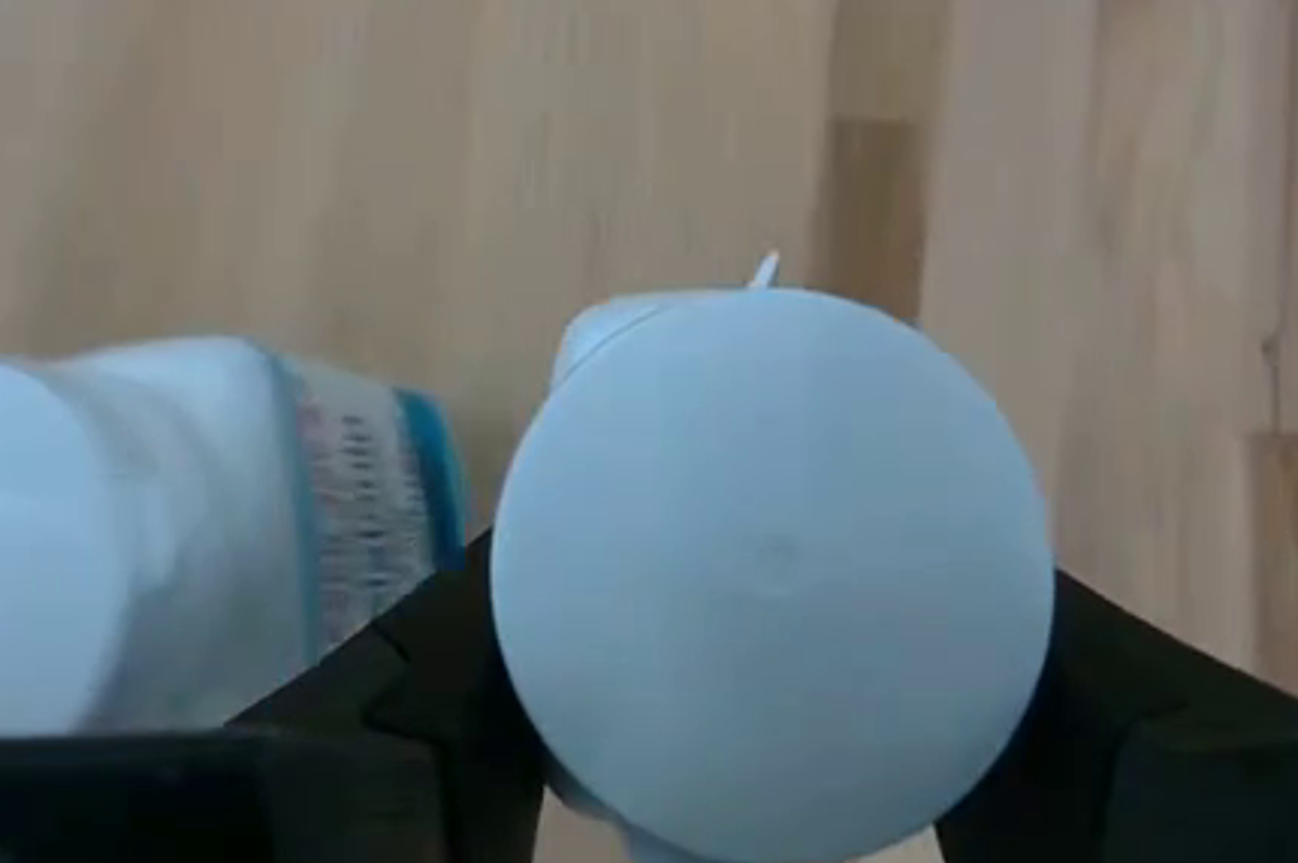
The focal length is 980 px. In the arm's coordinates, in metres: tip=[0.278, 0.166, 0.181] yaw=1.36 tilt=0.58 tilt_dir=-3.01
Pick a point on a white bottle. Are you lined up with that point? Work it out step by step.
White bottle: at (768, 562)
Where the gripper would land: (709, 546)
Error right in the image ≈ 0.009 m
Error up in the image ≈ -0.002 m
Image right, in the arm's axes = (cos(yaw), sin(yaw)) = (cos(1.36), sin(1.36)) = (0.209, 0.978)
Image up, in the arm's axes = (-sin(yaw), cos(yaw)) = (-0.978, 0.209)
Move = error right * image right + error up * image up = 0.009 * (0.209, 0.978) + (-0.002) * (-0.978, 0.209) = (0.004, 0.008) m
Target = tip + move = (0.278, 0.166) + (0.004, 0.008) = (0.282, 0.174) m
Distance to move = sqrt(0.004^2 + 0.008^2) = 0.009 m
Lined up (within 0.02 m)? 0.009 < 0.02, so yes
